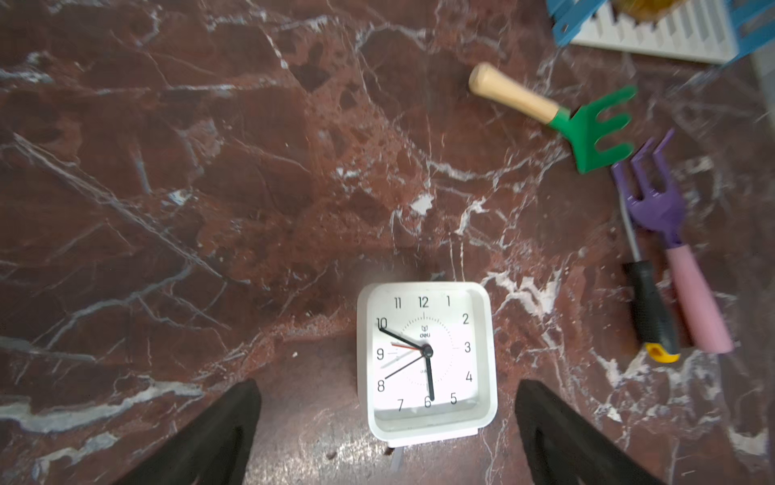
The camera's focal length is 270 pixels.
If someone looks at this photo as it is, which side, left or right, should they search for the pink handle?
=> Right.
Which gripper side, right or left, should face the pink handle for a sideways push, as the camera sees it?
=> Right.
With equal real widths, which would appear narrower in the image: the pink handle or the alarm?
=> The pink handle.
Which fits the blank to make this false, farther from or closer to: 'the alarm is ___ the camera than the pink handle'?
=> Farther from.
